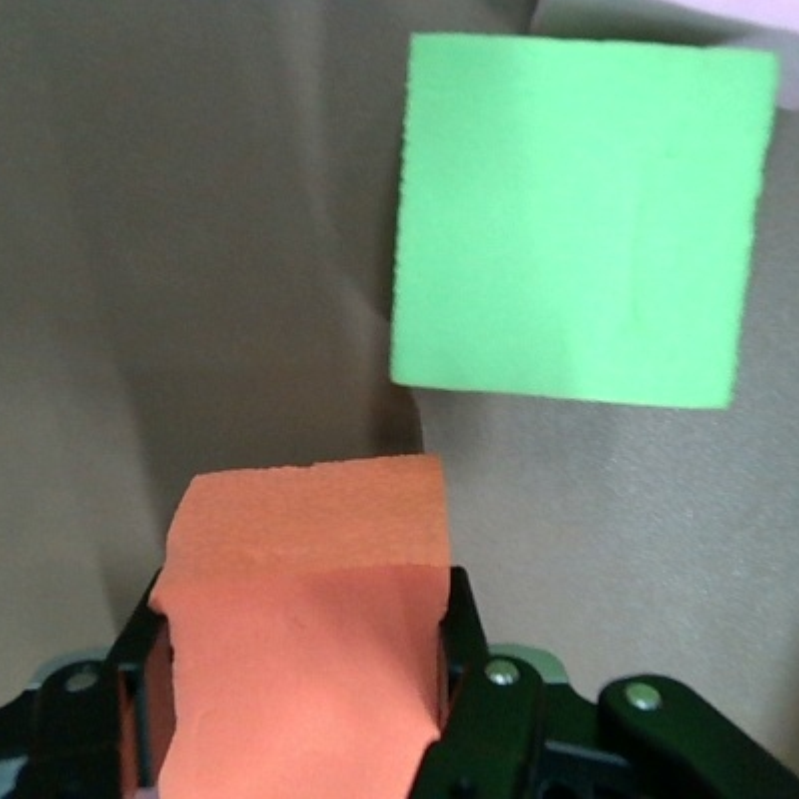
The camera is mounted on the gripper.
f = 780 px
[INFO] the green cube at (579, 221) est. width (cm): 5.9
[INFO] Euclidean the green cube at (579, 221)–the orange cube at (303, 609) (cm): 8.1
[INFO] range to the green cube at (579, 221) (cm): 12.9
